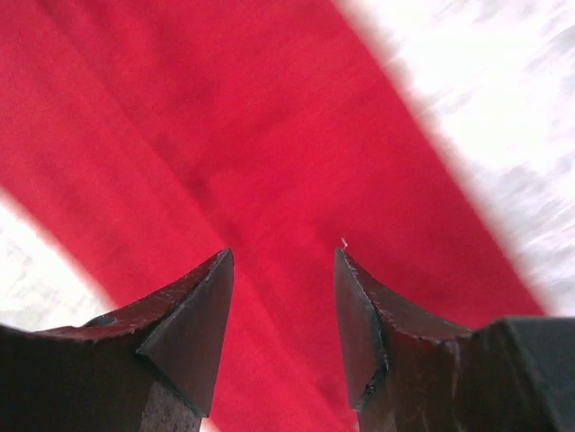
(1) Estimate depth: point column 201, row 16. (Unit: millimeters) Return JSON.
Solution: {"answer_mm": 177}
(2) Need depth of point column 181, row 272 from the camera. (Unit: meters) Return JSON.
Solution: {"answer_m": 0.229}
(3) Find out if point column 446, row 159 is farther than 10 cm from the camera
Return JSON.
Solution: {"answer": true}
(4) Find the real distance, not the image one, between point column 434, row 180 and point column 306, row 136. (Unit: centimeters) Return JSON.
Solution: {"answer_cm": 7.4}
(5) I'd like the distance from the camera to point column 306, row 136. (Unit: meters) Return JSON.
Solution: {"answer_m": 0.192}
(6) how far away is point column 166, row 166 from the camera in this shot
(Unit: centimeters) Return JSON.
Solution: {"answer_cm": 20.7}
